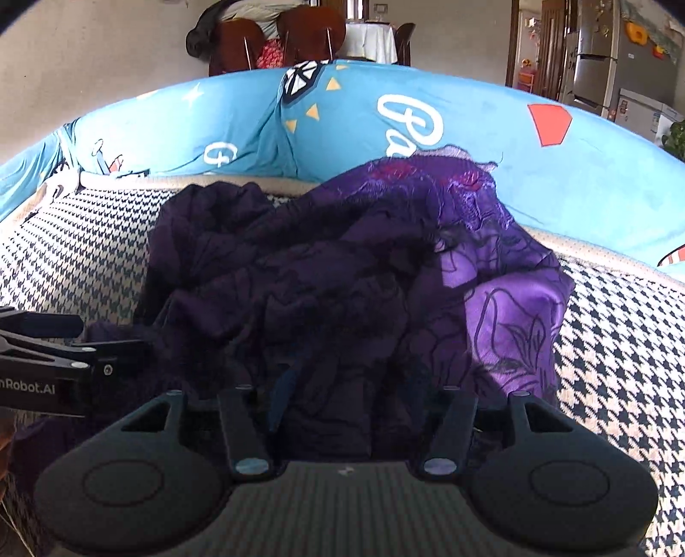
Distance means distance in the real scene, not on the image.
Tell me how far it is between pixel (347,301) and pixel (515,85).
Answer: 432.8 centimeters
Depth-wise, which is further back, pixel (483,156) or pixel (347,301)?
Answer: Pixel (483,156)
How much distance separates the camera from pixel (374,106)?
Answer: 34.1 centimeters
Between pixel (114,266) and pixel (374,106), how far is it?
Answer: 37.9 centimeters
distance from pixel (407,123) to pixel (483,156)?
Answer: 9.9 centimeters
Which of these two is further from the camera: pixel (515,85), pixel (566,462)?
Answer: Pixel (515,85)
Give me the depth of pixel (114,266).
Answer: 32.3 centimeters
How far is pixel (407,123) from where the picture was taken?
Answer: 33.7 centimeters
